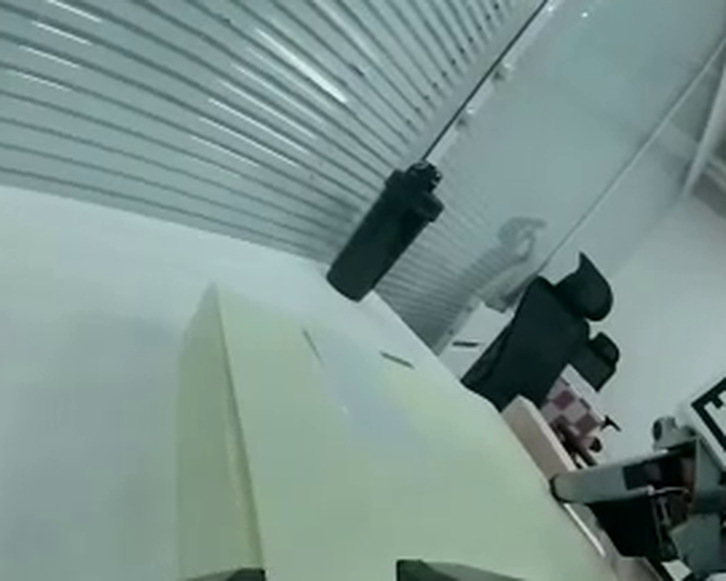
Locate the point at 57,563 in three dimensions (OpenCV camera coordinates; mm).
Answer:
(-118, 102, 107)

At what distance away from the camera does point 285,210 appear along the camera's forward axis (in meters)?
0.56

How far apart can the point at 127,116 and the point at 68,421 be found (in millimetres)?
301

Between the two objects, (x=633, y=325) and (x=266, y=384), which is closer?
(x=266, y=384)

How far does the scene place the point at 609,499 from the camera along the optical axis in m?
0.28

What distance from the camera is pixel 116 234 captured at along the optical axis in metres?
0.33

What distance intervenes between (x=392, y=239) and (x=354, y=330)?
0.477 feet

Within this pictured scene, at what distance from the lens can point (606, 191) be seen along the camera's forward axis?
150.8 cm

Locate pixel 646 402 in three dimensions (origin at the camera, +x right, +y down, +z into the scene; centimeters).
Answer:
(244.7, 87.1, 303.7)

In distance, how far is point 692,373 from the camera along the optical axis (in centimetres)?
290.2

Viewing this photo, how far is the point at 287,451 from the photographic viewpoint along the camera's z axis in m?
0.15

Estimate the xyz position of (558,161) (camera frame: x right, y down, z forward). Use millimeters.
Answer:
(518, -350, 1039)

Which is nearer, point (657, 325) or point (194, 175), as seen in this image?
point (194, 175)

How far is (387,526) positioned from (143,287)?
0.842 feet

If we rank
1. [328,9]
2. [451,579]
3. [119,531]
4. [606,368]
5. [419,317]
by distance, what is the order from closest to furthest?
[451,579] < [119,531] < [328,9] < [419,317] < [606,368]

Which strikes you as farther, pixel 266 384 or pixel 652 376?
pixel 652 376

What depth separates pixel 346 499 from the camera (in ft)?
0.48

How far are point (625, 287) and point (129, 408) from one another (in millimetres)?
3900

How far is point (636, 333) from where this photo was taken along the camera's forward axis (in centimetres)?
317.1

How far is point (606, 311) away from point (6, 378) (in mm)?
1809

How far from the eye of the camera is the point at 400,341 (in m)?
0.60

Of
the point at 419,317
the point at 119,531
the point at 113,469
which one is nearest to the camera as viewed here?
the point at 119,531

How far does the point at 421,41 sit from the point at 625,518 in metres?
0.59
